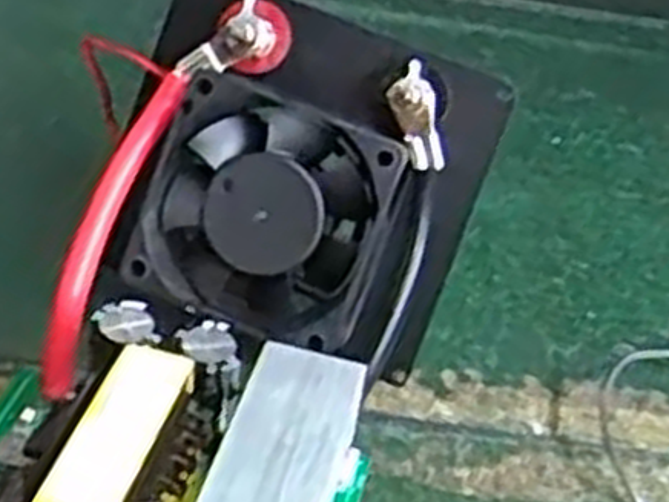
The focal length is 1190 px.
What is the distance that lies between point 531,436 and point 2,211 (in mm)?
179

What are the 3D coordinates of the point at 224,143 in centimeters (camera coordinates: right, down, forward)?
(-3.0, -2.9, 32.2)

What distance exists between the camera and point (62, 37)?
0.482m

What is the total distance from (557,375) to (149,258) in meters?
0.126

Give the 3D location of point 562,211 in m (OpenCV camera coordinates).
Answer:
(0.081, -0.014, 0.420)

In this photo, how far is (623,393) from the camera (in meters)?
0.348

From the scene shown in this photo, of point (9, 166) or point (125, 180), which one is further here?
point (9, 166)

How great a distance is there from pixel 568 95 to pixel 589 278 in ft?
0.390

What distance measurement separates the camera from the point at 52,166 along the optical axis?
1.330 ft

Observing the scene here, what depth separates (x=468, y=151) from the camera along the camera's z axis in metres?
0.311

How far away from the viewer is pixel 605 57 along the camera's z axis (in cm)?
51.8

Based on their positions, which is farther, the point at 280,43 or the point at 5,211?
the point at 5,211

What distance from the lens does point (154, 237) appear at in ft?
1.024

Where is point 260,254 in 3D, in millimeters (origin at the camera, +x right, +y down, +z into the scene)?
(-19, 1, 306)

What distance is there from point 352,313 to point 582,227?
0.127 m

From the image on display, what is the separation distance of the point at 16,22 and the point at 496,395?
26.8 cm

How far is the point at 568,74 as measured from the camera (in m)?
0.501

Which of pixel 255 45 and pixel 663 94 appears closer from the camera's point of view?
pixel 255 45

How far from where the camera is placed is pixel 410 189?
0.312 m

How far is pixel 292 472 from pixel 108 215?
4.23 inches

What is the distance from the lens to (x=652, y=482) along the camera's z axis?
0.322 meters

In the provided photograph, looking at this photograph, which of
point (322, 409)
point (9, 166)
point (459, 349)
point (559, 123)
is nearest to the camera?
point (322, 409)

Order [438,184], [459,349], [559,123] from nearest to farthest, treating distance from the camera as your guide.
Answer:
[438,184]
[459,349]
[559,123]
